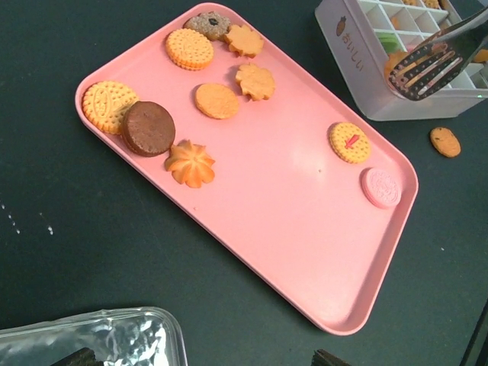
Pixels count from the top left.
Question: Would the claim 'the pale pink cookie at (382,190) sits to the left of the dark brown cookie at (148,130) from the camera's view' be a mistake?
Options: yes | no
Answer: yes

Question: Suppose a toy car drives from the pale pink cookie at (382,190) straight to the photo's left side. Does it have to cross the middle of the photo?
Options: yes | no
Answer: yes

